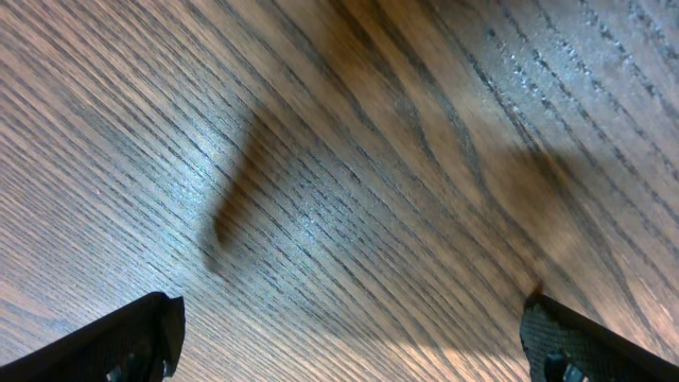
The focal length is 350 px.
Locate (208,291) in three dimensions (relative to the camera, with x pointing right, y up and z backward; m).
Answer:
(-0.044, -0.033, -0.113)

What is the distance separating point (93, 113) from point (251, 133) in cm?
4.2

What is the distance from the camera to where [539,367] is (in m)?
0.085

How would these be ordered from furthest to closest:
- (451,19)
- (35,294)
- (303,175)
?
(35,294) > (303,175) > (451,19)

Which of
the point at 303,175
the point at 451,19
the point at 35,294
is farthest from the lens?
the point at 35,294

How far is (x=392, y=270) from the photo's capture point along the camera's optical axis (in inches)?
3.85

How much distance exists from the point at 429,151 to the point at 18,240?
5.36 inches

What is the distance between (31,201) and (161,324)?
2.43 inches

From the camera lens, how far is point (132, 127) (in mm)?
88

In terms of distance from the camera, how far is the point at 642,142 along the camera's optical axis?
72mm

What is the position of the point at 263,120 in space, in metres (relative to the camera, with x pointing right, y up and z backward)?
(-0.018, 0.017, -0.082)

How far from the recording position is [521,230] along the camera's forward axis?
3.38 inches

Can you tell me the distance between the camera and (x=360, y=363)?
0.120 metres

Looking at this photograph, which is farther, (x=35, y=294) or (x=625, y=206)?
(x=35, y=294)

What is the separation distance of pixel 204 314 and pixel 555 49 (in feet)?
0.411

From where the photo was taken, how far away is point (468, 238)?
0.089m

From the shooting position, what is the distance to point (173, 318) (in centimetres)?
9.2

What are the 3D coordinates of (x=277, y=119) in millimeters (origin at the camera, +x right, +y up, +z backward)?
(-15, 17, -81)

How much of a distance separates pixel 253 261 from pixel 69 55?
0.228ft

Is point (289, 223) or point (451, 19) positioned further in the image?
point (289, 223)

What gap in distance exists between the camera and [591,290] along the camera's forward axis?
9.1 centimetres

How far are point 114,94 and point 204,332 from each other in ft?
0.280

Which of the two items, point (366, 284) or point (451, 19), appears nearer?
point (451, 19)
